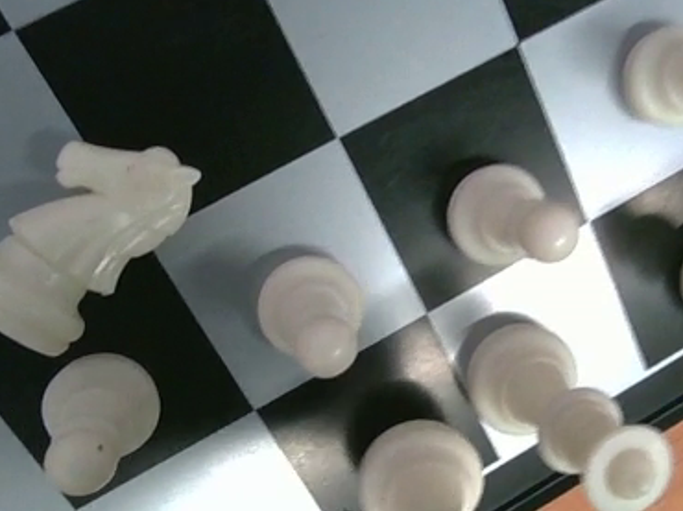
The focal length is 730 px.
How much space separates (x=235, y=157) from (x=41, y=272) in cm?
3.0

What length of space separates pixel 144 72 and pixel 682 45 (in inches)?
3.13

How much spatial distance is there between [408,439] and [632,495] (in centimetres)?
3.6

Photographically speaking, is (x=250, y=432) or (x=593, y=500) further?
(x=250, y=432)

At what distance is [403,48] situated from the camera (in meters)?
0.108

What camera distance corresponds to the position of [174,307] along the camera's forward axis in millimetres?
110

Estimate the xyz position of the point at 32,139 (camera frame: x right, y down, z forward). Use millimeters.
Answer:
(-41, -15, 103)

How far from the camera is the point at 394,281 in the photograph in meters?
0.115

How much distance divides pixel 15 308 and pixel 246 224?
0.109 ft

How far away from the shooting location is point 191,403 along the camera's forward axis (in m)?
0.114

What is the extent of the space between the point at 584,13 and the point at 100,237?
0.258 ft

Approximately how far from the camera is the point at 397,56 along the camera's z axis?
10.8 centimetres

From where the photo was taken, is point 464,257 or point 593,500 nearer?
point 593,500

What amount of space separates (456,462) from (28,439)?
0.211ft

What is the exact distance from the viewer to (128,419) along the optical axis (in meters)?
0.105

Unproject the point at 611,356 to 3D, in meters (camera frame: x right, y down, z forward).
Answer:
(0.048, 0.018, 0.124)

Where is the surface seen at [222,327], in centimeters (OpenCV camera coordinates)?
(-1.8, 1.1, 11.2)

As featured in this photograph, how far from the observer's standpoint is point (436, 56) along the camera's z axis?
109 millimetres

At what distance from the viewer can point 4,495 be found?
11.2 cm

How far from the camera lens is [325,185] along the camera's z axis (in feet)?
0.362
